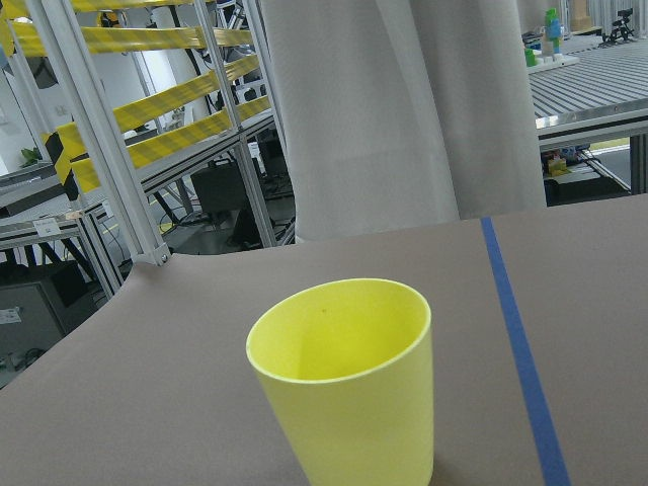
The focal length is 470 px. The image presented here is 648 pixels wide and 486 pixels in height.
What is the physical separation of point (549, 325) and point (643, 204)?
0.798 ft

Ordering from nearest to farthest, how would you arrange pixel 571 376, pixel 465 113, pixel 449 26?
1. pixel 571 376
2. pixel 449 26
3. pixel 465 113

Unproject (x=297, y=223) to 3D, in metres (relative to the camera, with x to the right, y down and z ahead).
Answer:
(-0.043, -0.035, 0.758)

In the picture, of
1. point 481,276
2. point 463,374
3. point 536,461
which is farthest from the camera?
point 481,276

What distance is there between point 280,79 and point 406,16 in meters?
0.187

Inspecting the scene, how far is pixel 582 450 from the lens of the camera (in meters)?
0.217

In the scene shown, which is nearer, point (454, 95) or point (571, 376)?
point (571, 376)

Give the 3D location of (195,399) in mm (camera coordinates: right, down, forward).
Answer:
(-93, 112, 340)

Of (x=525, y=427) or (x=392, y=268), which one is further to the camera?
(x=392, y=268)

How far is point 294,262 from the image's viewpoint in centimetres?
55.6

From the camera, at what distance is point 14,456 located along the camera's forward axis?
12.67 inches

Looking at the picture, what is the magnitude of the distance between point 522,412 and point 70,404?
335mm

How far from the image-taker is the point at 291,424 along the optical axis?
0.201m

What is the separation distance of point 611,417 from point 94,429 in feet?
1.064

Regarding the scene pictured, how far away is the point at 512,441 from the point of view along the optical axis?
0.756 ft

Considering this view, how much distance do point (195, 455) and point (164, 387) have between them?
0.099 meters

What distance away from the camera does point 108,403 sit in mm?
363

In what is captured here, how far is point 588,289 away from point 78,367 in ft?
1.446

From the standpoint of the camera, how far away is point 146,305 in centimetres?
55.2

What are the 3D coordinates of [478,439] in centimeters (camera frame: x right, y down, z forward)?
(7.8, 9.8, 23.6)

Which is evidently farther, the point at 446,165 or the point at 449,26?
the point at 446,165

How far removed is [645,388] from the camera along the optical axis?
24.3cm

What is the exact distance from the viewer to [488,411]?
0.255 meters
